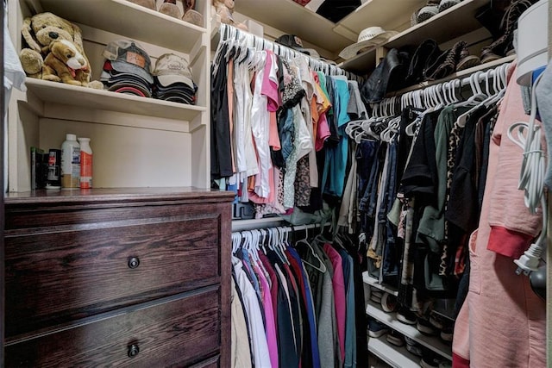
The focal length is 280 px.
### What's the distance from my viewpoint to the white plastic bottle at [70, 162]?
approx. 107.3 centimetres

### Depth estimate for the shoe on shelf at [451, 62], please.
approx. 120.8 centimetres

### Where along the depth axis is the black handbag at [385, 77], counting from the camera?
approx. 137.9 centimetres

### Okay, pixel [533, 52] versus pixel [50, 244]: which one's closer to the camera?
pixel [533, 52]

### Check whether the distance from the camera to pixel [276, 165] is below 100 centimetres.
nope

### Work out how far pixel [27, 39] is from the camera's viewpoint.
approx. 95.4 centimetres

